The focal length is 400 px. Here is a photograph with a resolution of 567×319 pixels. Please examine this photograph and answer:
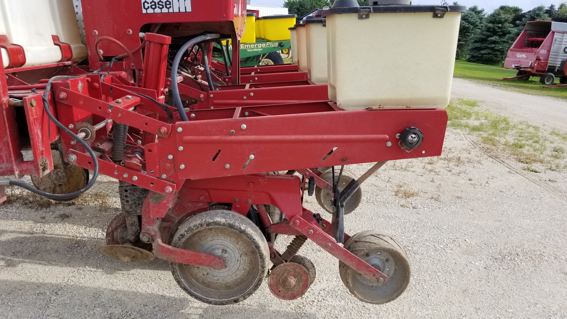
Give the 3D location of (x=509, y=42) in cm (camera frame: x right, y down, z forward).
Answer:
(1343, -693, 2392)

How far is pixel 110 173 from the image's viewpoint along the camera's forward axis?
2219 mm

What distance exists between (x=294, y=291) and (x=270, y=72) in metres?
3.44

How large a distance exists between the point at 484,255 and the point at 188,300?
7.92 ft

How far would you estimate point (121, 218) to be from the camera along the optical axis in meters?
2.87

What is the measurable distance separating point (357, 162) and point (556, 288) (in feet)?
6.60

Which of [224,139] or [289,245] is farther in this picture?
[289,245]

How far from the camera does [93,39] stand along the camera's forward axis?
3.07 m

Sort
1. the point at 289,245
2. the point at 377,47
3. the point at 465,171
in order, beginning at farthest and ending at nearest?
the point at 465,171 → the point at 289,245 → the point at 377,47

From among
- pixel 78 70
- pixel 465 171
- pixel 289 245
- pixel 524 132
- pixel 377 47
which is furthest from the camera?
pixel 524 132

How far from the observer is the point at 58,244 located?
3.41m

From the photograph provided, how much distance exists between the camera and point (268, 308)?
269cm

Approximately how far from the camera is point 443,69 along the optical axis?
205cm

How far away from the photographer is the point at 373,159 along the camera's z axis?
2.22 meters

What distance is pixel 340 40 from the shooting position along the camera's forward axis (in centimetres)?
205

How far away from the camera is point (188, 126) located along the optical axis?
213 centimetres

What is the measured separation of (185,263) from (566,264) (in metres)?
3.06

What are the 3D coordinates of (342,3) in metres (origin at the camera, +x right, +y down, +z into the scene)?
(0.41, -1.09, 2.79)

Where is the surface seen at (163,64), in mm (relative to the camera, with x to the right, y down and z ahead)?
(-818, -644, 2736)

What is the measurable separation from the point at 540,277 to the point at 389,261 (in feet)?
4.92

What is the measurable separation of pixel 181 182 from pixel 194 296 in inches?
28.2

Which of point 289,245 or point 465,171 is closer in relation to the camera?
point 289,245
